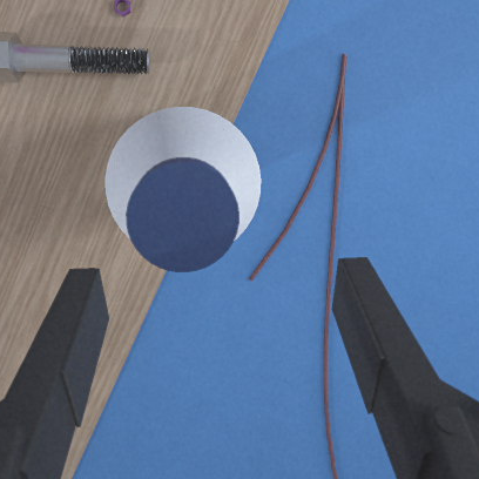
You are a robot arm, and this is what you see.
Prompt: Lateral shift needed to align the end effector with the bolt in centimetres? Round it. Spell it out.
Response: Left nine centimetres.

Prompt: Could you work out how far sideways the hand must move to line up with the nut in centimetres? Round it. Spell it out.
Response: Left five centimetres.

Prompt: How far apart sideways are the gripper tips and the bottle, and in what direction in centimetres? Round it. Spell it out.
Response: Left one centimetre.

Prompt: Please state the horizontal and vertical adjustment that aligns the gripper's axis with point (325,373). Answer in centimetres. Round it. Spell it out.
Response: Right eight centimetres and down nineteen centimetres.

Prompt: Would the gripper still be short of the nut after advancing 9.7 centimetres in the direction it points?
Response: Yes.

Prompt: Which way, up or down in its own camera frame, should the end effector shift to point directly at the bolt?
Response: Up.

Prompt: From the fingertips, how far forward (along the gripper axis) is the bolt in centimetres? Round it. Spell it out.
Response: Sixteen centimetres.

